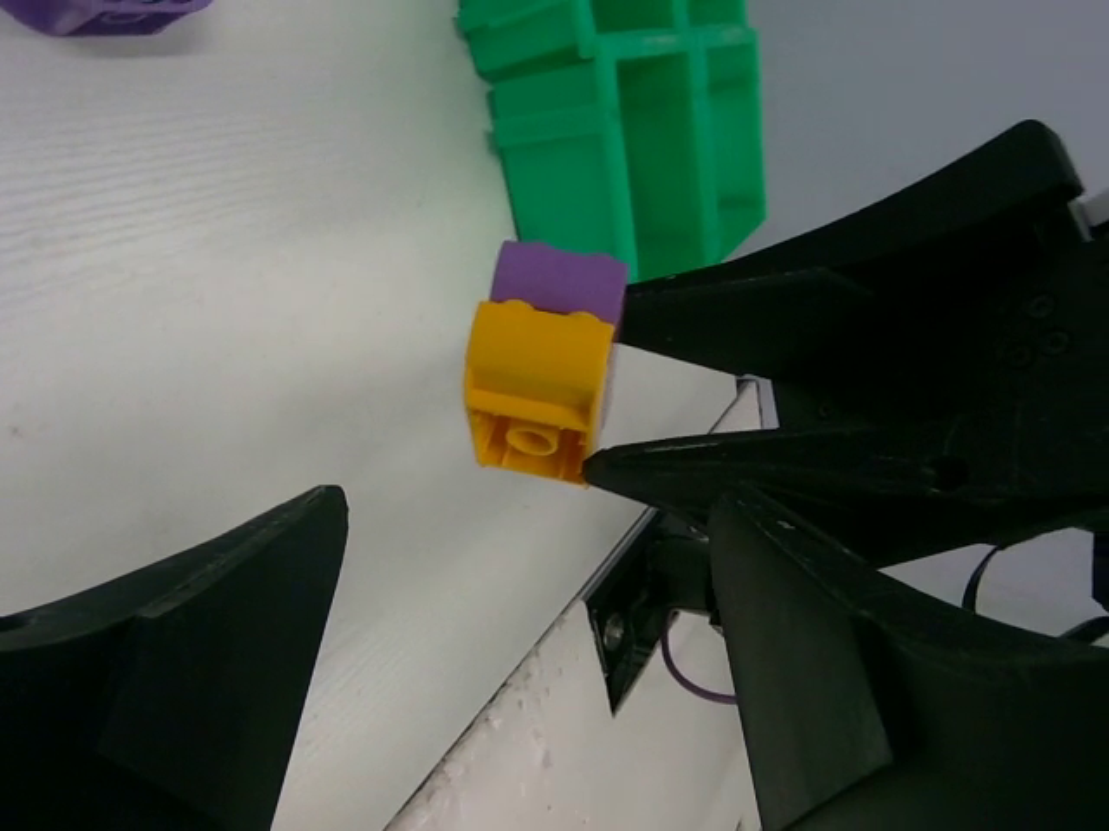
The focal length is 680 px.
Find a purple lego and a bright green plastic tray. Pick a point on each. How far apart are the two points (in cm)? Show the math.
Purple lego: pixel (541, 276), depth ≈ 15.7 cm
Bright green plastic tray: pixel (586, 128), depth ≈ 34.4 cm
Offset across the image ≈ 11.9 cm
Depth offset = 34.4 - 15.7 = 18.7 cm
Total distance = √(offset across the image² + depth offset²) = √(11.9² + 18.7²) = 22.2 cm
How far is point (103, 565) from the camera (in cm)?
23.3
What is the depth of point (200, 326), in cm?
25.6
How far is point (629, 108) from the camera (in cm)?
43.5
